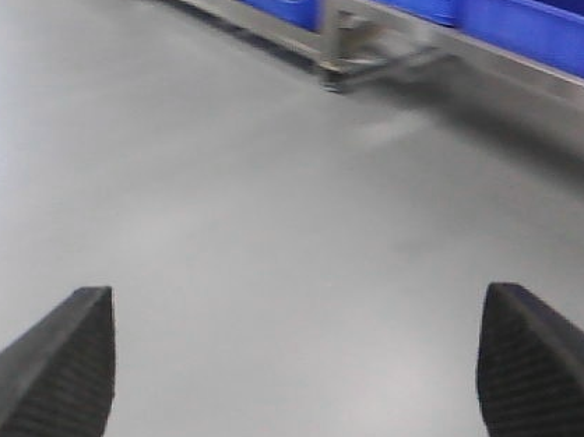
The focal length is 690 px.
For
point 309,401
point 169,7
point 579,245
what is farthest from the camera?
point 169,7

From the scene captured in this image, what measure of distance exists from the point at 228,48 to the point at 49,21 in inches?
31.41

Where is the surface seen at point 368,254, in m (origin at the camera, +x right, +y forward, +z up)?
(0.195, 1.778, -0.092)

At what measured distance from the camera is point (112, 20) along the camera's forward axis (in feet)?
9.62

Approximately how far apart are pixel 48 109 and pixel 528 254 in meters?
1.58

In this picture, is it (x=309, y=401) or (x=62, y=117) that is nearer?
(x=309, y=401)

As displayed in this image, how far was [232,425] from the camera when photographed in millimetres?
1372

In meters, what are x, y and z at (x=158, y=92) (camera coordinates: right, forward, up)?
(-0.473, 2.430, 0.446)

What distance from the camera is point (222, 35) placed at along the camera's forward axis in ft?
9.31

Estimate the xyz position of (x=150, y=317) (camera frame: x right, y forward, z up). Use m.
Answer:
(-0.319, 1.587, -0.222)

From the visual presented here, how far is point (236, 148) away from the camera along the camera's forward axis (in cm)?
215.7

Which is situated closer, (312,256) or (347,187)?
(312,256)

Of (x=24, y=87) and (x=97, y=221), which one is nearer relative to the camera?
(x=97, y=221)

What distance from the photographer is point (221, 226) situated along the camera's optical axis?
184.7 cm

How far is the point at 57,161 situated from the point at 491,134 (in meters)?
1.38

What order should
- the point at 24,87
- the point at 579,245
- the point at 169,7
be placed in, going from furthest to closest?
the point at 169,7, the point at 24,87, the point at 579,245

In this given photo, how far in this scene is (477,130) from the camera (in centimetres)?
229.3

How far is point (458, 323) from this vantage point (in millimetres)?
1597

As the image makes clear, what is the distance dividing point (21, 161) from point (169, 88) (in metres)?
0.62

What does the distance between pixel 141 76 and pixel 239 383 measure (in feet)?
4.78

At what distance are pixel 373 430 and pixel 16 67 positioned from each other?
6.341ft

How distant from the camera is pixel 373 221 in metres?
1.89

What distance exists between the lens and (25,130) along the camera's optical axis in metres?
2.19
